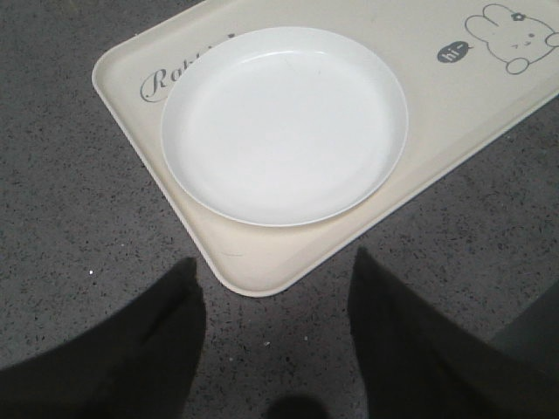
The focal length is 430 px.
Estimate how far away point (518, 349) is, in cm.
24.9
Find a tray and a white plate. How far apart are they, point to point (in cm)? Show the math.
Tray: at (468, 92), depth ~ 34.1 cm
White plate: at (284, 126), depth ~ 33.9 cm
Difference across the image ~ 14.8 cm
Depth difference = 34.1 - 33.9 = 0.2 cm
Total distance = sqrt(difference across the image**2 + depth difference**2) = sqrt(14.8**2 + 0.2**2) = 14.8 cm
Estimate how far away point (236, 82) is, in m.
0.365
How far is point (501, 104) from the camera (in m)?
0.332
